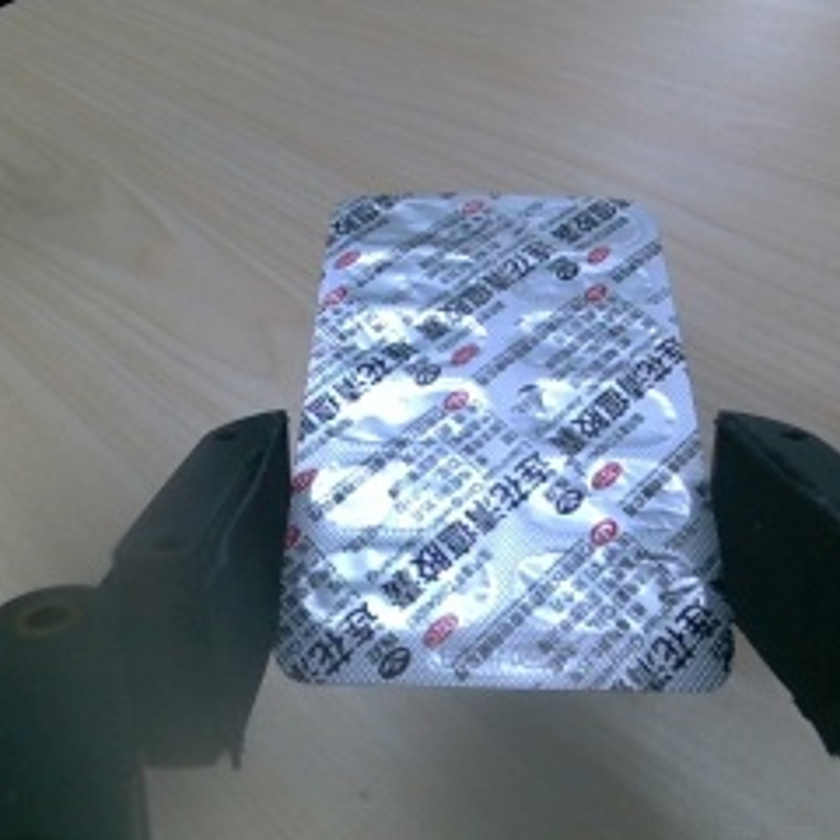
(1) Ignore everything else; how wide is the shiny pill sheet?
a. 5 centimetres b. 3 centimetres
Solution: a.
(2) The shiny pill sheet is how far from the camera?
a. 9 centimetres b. 15 centimetres c. 47 centimetres d. 27 centimetres
Solution: a.
